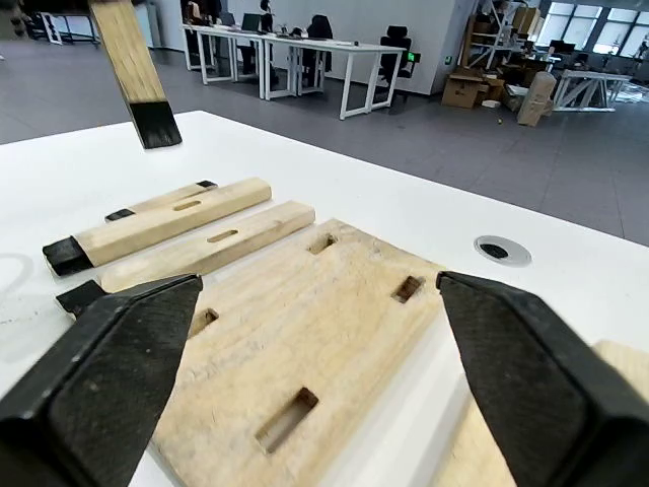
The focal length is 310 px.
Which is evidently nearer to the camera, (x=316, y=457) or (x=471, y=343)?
(x=471, y=343)

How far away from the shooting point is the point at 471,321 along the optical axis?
0.266 feet

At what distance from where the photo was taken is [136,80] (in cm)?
19.6

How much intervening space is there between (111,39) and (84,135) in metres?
0.465

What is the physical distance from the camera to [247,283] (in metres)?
0.241

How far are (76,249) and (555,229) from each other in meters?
0.524

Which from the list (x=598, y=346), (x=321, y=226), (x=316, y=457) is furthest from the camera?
(x=321, y=226)

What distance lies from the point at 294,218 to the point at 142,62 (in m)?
0.183

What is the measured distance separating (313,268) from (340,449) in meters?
0.137

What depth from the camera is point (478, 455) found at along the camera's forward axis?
0.158 metres

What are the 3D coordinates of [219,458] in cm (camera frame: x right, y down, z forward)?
(-4.8, 9.2, 14.5)

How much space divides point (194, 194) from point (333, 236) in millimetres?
191

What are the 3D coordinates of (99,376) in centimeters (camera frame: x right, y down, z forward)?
(-4.2, 2.2, 5.8)

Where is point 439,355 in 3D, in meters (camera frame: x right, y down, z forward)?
(0.088, 0.070, 0.231)

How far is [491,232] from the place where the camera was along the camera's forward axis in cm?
37.8

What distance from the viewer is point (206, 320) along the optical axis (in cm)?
21.9

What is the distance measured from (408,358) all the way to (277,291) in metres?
0.110

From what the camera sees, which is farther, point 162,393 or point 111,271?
point 111,271

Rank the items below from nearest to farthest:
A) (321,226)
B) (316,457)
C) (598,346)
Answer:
(316,457), (598,346), (321,226)

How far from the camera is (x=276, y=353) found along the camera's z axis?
192 millimetres

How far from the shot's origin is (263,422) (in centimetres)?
15.9

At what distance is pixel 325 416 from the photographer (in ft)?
0.539
